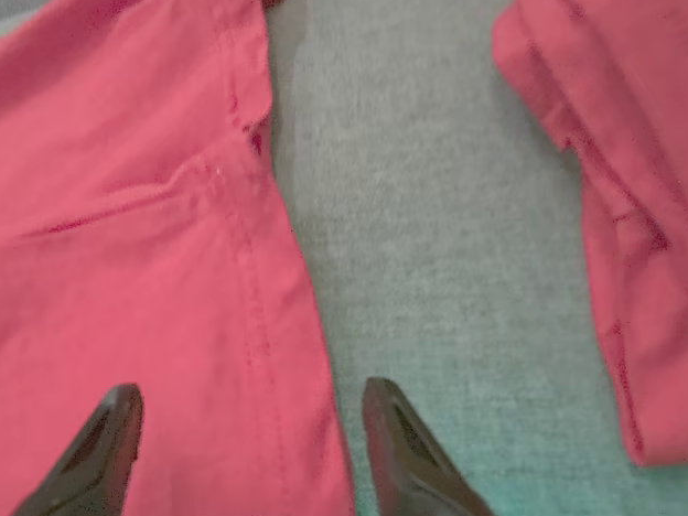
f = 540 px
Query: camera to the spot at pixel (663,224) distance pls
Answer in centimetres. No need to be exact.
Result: 12cm
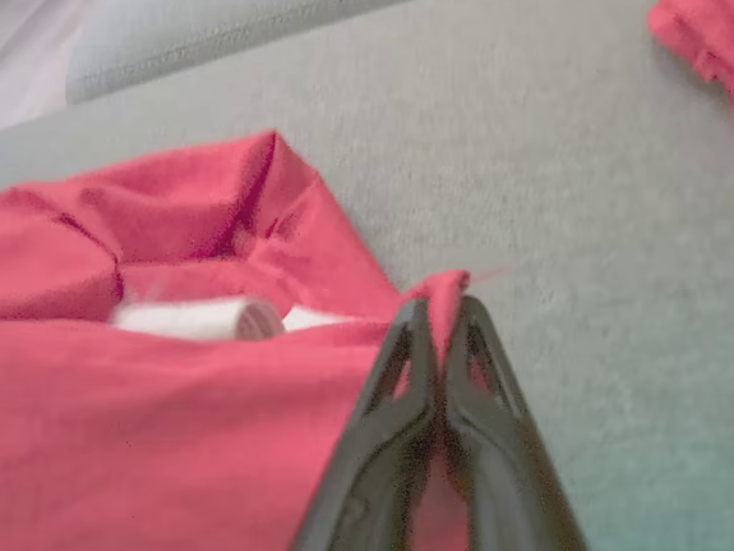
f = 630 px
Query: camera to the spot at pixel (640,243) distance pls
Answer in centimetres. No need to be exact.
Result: 17cm
